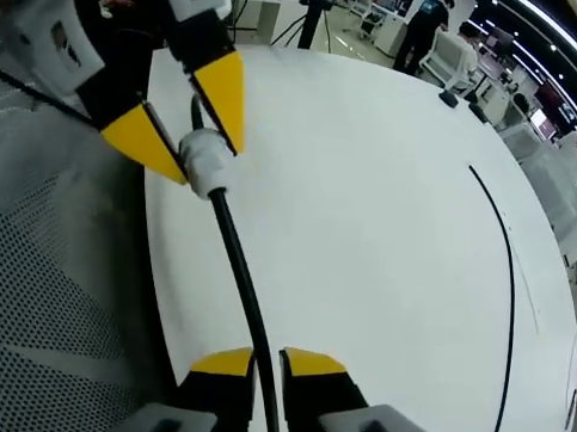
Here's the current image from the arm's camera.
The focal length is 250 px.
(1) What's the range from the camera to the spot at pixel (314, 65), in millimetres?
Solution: Roughly 436 millimetres.
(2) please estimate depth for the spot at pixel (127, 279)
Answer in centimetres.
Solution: About 16.8 centimetres.
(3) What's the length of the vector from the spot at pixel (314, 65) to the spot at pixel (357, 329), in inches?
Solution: My estimate is 18.3 inches.
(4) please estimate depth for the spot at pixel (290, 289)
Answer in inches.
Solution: I'd estimate 7.7 inches.
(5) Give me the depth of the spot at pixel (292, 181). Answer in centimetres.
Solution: It's 25.5 centimetres away.
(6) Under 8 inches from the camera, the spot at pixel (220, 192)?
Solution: yes
